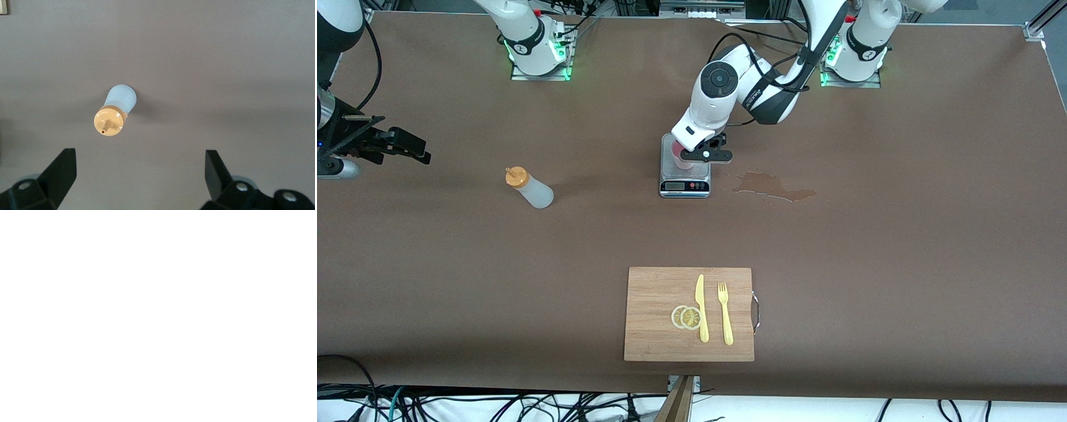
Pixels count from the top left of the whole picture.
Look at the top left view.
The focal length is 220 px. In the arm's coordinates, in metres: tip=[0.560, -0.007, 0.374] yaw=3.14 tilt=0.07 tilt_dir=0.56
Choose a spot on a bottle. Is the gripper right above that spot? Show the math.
Bottle: at (116, 110)
Where the gripper would land: (159, 75)
Error right in the image ≈ -0.072 m
Error up in the image ≈ -0.038 m
Image right, in the arm's axes = (cos(yaw), sin(yaw)) = (cos(3.14), sin(3.14)) = (-1.000, 0.002)
Image up, in the arm's axes = (-sin(yaw), cos(yaw)) = (-0.002, -1.000)
Move = error right * image right + error up * image up = -0.072 * (-1.000, 0.002) + (-0.038) * (-0.002, -1.000) = (0.072, 0.038) m
Target = tip + move = (0.560, -0.007) + (0.072, 0.038) = (0.632, 0.031) m
Length of the move = sqrt(0.072^2 + 0.038^2) = 0.081 m
Lined up (within 0.02 m)? 0.081 >= 0.02, so no
